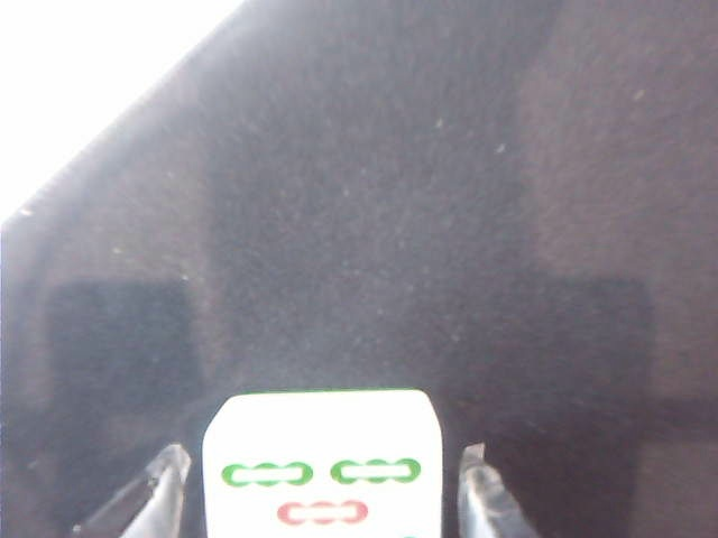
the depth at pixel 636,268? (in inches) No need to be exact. about 5 inches
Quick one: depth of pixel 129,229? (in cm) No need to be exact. about 11 centimeters
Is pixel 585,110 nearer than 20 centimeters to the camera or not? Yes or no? yes
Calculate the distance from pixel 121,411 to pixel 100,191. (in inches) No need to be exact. about 2 inches
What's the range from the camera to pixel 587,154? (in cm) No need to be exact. about 11 centimeters
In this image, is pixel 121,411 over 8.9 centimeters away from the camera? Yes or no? yes
